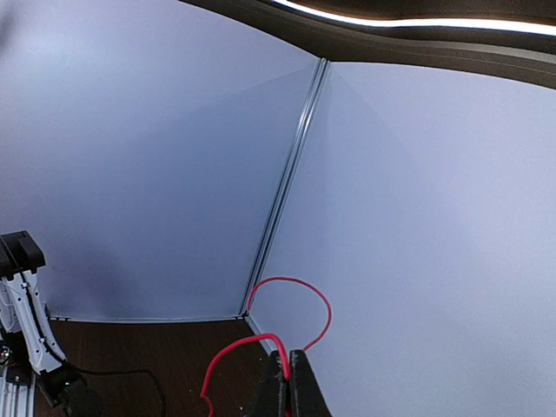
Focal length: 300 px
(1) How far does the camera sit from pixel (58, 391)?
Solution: 329 millimetres from the camera.
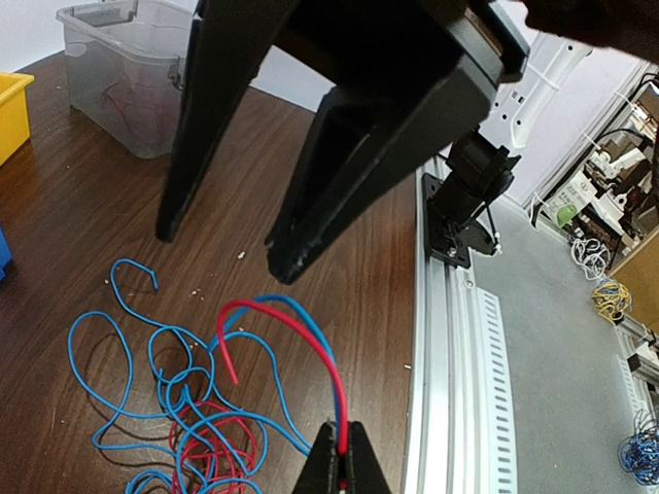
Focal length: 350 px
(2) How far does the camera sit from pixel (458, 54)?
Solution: 76 millimetres from the camera.
